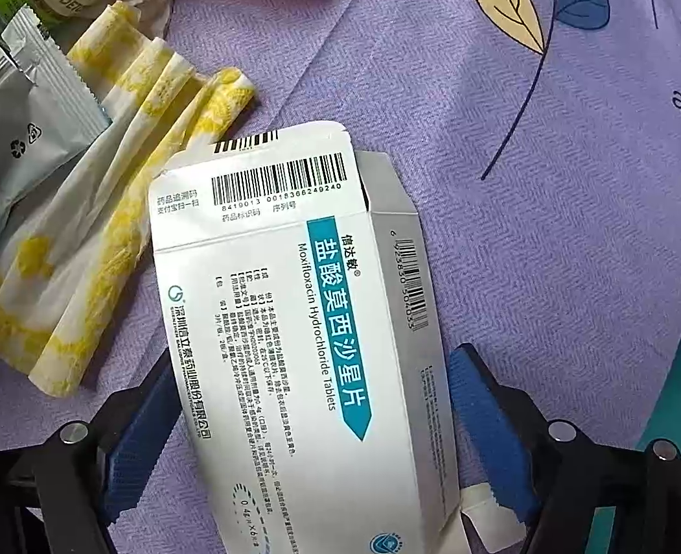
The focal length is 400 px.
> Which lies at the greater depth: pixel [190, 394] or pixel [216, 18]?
Pixel [216, 18]
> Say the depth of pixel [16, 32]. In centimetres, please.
8.7 centimeters
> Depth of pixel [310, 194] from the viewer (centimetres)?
10.0 centimeters
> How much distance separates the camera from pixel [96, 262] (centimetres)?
10.7 centimeters
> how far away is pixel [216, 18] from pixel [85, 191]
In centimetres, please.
8.0 centimeters
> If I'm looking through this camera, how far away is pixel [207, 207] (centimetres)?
10.0 centimeters
